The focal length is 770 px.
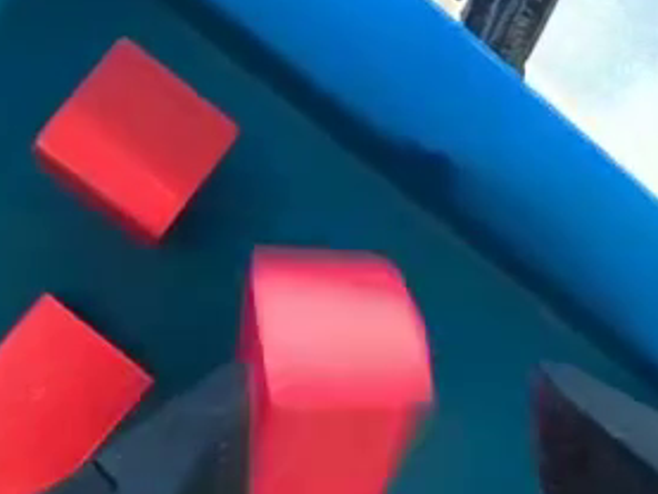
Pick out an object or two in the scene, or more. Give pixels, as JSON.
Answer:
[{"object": "red block", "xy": [329, 402]}]

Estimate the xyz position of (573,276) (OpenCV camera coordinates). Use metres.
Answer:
(0.063, 0.008, 0.198)

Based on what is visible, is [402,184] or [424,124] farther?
[402,184]

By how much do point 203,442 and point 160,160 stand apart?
9.2 centimetres

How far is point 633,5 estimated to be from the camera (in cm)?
127.3

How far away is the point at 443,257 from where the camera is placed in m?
0.208

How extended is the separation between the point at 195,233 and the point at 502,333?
0.087 m

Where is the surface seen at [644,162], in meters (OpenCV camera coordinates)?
(0.516, -0.138, 1.257)

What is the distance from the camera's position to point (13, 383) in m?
0.161

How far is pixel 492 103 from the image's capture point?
0.152 m

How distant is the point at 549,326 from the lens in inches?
8.48

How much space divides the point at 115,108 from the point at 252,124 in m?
0.044

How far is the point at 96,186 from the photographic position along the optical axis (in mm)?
156

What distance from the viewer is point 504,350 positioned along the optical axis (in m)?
0.211

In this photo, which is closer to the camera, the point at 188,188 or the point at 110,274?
the point at 188,188

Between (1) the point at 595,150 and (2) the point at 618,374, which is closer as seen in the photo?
(1) the point at 595,150

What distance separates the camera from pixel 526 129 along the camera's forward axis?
15.3 cm

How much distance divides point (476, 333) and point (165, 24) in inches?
4.46
